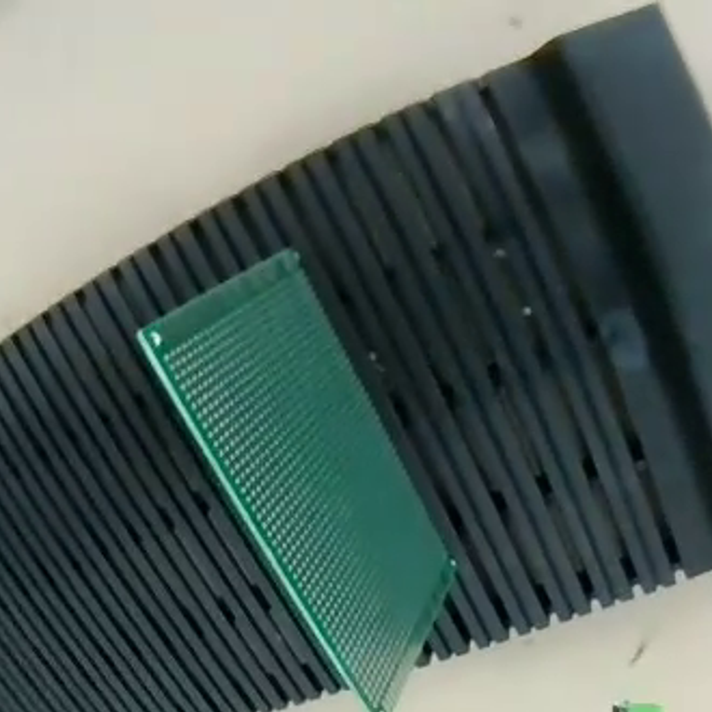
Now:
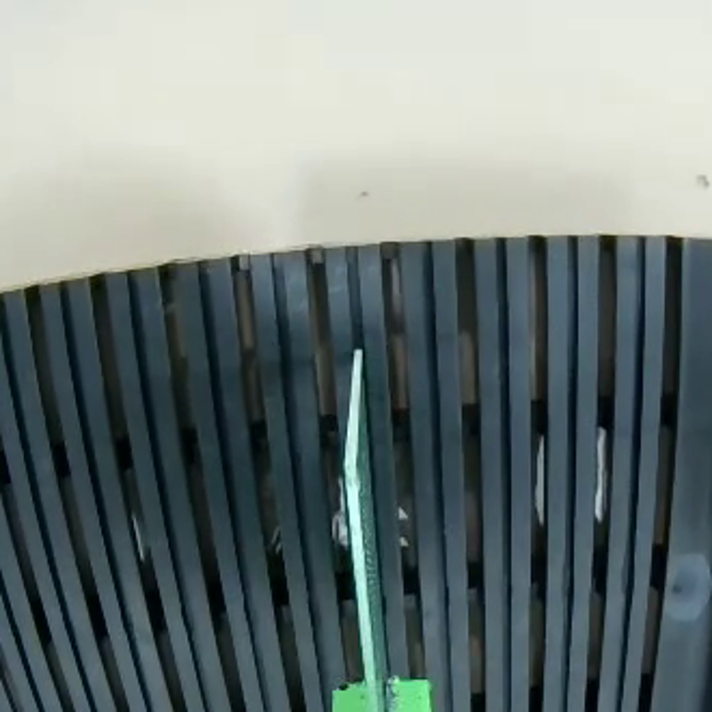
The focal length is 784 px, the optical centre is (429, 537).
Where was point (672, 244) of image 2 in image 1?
[477, 85]
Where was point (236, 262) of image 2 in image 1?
[193, 222]
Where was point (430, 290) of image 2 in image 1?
[320, 193]
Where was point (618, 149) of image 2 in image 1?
[435, 35]
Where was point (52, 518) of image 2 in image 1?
[148, 444]
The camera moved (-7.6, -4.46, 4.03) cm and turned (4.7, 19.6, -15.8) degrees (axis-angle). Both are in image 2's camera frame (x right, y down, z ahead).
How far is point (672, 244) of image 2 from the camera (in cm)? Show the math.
Match in image 1: (477, 85)
Lens distortion: too large to triangulate
Estimated depth ≈ 16.4 cm
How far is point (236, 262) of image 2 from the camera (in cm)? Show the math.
Match in image 1: (193, 222)
Lens distortion: too large to triangulate
Estimated depth ≈ 16.0 cm
